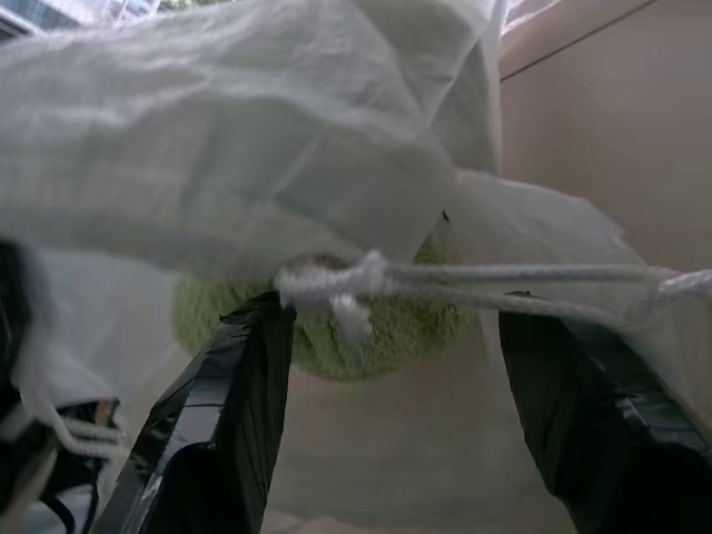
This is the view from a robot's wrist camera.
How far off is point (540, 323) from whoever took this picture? It's 75 mm away.
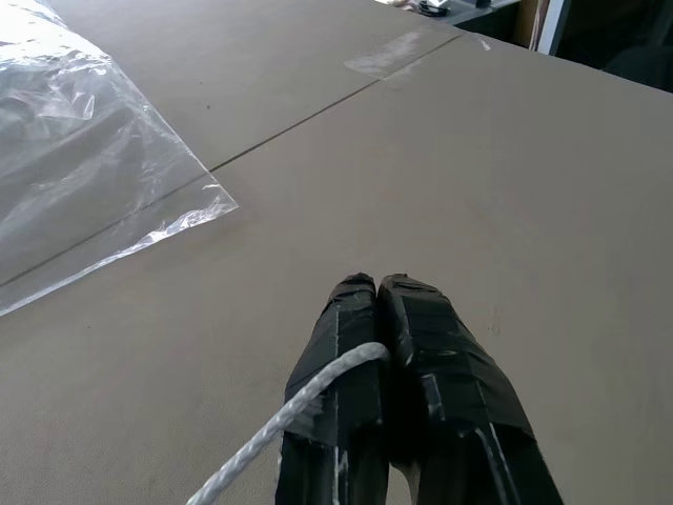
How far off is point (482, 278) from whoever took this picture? It's 192 mm away.
